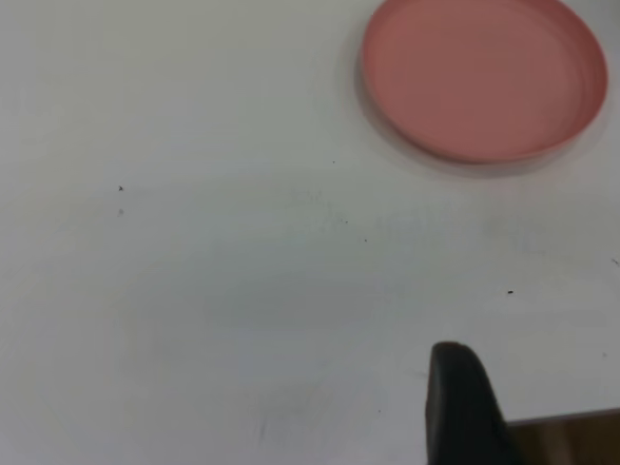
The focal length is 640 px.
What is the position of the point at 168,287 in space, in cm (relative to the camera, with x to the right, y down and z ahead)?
(-9.5, 3.7, 43.2)

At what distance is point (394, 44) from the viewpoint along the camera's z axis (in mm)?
524

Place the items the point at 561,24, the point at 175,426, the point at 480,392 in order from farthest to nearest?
the point at 561,24
the point at 175,426
the point at 480,392

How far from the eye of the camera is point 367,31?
1.673ft

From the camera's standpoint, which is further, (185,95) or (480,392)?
(185,95)

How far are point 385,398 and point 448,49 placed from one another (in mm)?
287

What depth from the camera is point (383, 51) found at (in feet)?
1.70

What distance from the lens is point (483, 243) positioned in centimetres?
45.6

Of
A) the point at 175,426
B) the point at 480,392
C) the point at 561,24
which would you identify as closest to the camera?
the point at 480,392

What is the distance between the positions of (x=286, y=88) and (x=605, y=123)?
248 mm

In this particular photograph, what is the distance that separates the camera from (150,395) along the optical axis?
0.40 metres

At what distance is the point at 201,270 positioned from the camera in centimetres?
43.8

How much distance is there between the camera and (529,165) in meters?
0.48

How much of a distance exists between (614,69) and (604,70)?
2.4 centimetres

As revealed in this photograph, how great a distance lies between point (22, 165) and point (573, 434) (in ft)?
1.36

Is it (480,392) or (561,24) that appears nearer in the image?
(480,392)

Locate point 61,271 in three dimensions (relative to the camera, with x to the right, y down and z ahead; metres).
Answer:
(-0.165, 0.026, 0.433)

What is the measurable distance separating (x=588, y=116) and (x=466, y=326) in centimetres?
19.6

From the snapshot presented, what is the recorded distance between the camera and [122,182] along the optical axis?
462 mm

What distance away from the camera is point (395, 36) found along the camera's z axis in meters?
0.53

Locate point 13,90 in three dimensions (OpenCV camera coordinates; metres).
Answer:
(-0.222, -0.106, 0.490)

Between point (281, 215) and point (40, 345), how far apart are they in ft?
0.58
